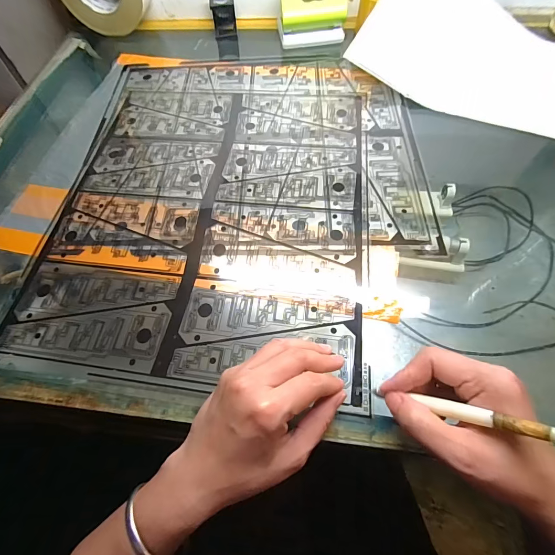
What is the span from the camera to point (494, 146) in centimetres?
59.1

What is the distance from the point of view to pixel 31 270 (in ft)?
1.048

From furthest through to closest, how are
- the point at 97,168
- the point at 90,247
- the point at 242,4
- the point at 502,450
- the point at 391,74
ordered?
the point at 242,4
the point at 391,74
the point at 97,168
the point at 90,247
the point at 502,450

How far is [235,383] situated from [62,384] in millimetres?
168

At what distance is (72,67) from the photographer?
55.0 cm

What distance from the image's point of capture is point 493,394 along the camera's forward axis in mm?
204

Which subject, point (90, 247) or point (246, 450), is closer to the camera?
point (246, 450)

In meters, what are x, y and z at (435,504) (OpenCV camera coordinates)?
(0.425, 0.618, 0.917)

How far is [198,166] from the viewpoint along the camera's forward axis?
38.5 centimetres

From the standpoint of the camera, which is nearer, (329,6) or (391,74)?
(391,74)

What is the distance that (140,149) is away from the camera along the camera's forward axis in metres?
0.404

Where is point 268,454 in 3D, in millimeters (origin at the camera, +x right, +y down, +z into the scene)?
(-7, 113, 208)

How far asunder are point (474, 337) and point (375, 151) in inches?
11.54

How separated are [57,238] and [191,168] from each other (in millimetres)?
170

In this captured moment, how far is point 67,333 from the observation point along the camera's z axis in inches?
11.31

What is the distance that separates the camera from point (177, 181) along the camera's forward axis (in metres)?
0.374

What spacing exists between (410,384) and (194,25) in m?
0.681

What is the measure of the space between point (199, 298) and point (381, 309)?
16.8 centimetres

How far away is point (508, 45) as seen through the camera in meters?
0.465

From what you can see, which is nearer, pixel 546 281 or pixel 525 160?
pixel 546 281

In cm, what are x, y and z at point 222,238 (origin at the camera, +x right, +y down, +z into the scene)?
(-5.9, -4.1, 33.3)

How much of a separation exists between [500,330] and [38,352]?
0.564 m

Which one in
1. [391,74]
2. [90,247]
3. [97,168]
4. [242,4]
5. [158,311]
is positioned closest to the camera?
[158,311]
